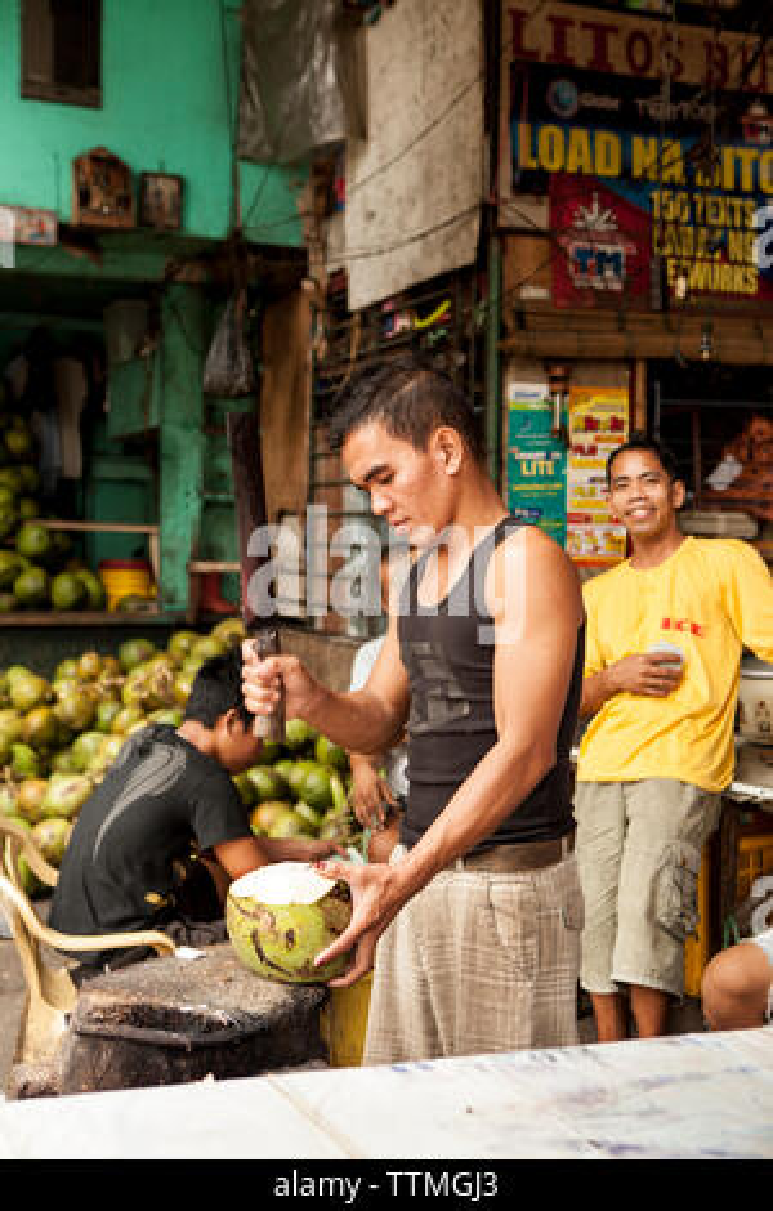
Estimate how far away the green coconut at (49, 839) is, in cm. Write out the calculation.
Opposite edges: (67, 819), (51, 864)
Actual size ≈ 21.9 cm
Apparent size = √((67 - 51)² + (864 - 819)²) = 48 px
Focal length ≈ 1200 px
Distance = focal length × actual size / apparent size = 1200 × 21.9 / 48 = 547.5 cm
